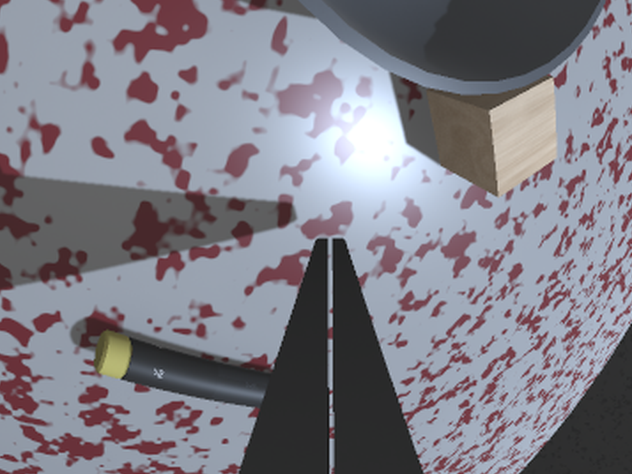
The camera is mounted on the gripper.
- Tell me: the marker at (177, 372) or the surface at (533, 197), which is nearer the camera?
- the marker at (177, 372)
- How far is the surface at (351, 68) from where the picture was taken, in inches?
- about 4.4 inches
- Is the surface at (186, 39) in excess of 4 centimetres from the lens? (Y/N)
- Y
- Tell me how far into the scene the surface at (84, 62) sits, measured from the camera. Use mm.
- about 85 millimetres
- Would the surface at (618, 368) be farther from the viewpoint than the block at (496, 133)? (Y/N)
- Y
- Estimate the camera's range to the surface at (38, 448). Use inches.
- about 5.4 inches
